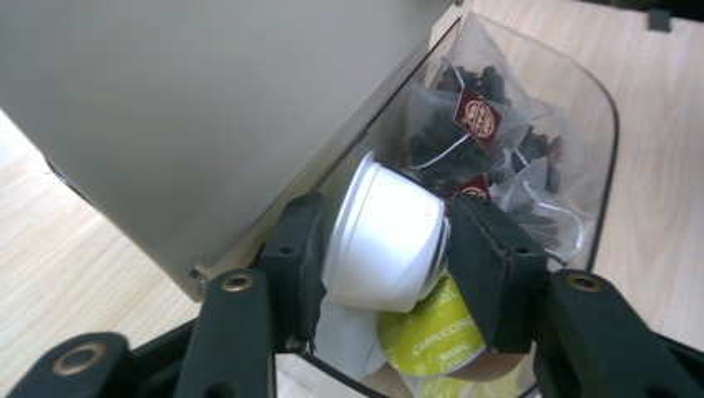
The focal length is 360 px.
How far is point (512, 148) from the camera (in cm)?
15.0
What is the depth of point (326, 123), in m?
0.105
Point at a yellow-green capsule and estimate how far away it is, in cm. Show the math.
Pixel: (427, 337)
Opposite edges: (415, 309), (447, 373)
Size in pixels = √((447 − 415)² + (373 − 309)²) = 72 px
Actual size ≈ 2.0 cm
Distance from the camera = focal length × actual size ÷ size in pixels = 360 × 2.0 ÷ 72 = 10.0 cm
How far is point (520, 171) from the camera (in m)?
0.145
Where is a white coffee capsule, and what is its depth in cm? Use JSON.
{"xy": [386, 244], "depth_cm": 9.4}
